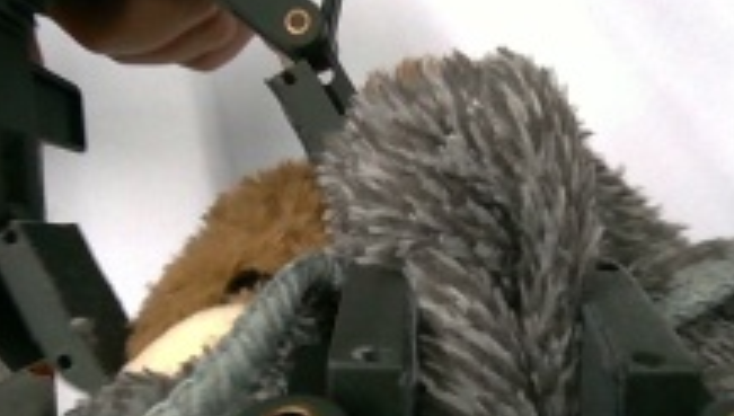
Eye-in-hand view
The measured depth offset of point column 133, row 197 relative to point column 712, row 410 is two hundred forty millimetres.
